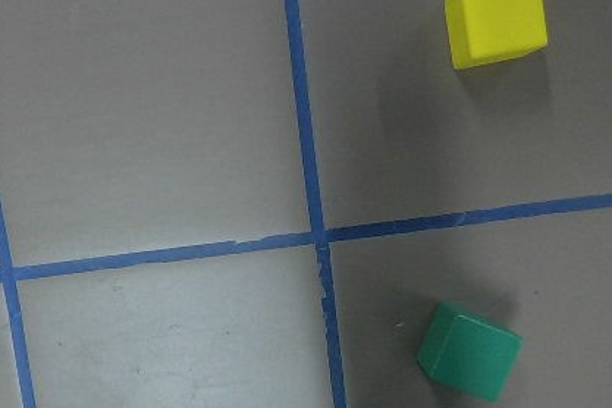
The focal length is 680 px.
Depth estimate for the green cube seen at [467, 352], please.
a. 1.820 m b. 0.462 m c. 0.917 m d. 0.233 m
b. 0.462 m
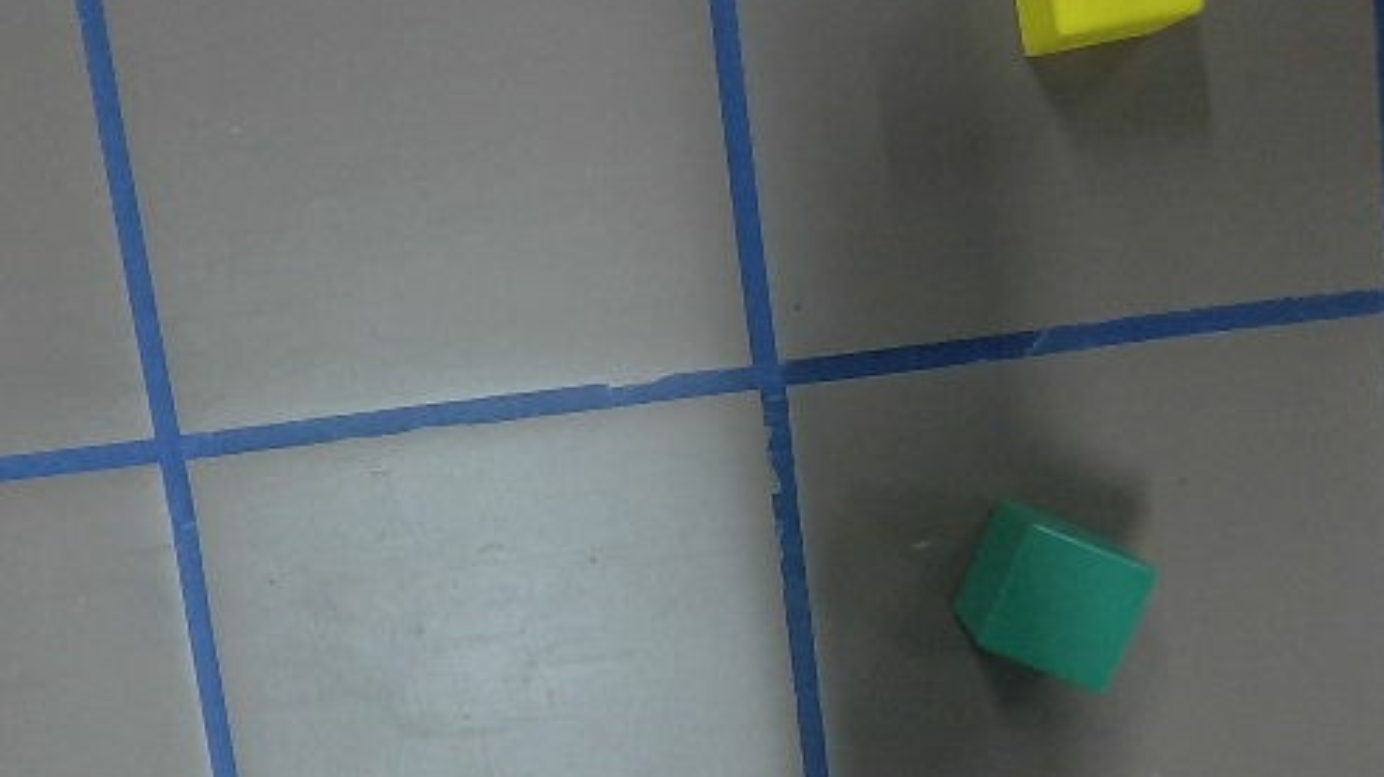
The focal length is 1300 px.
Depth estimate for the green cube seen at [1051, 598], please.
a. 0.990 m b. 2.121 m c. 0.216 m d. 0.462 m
d. 0.462 m
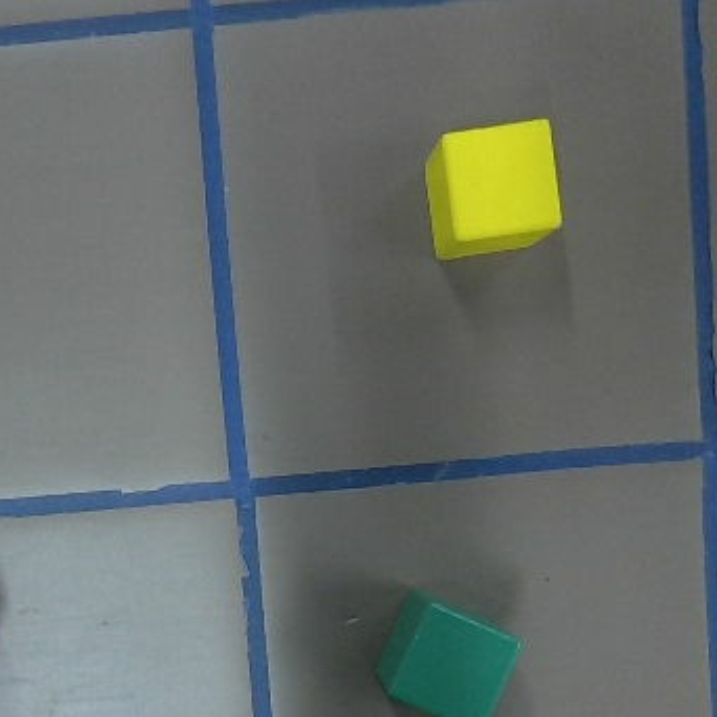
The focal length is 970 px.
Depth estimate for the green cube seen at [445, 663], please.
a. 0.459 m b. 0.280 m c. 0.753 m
a. 0.459 m
